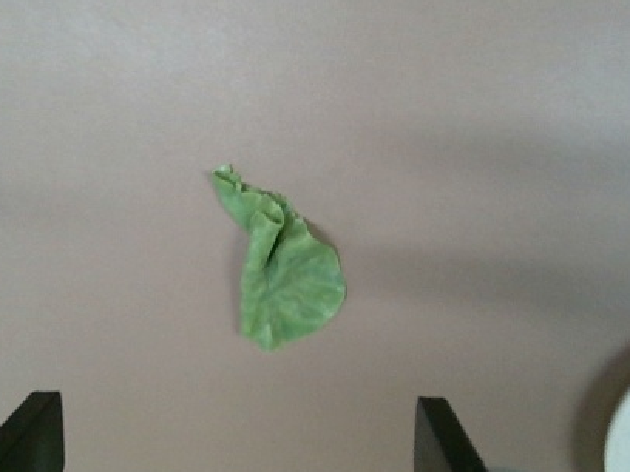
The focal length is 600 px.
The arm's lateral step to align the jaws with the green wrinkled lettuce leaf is 2 cm right.
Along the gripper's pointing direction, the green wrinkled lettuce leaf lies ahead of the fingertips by 29 cm.
